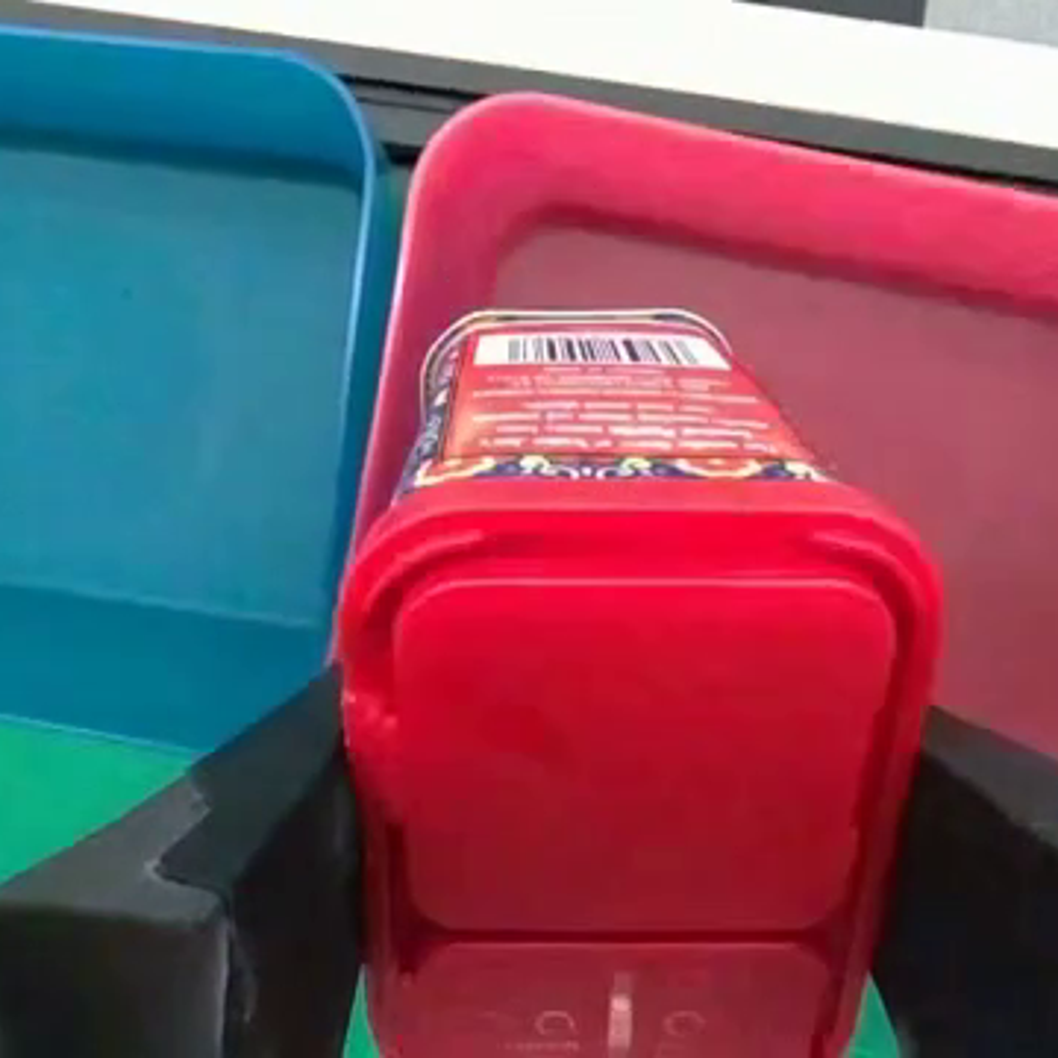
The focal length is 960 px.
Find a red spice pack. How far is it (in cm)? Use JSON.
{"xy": [630, 589], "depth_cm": 7.0}
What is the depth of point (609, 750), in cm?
7.5
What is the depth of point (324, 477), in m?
0.241
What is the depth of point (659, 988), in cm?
8.4
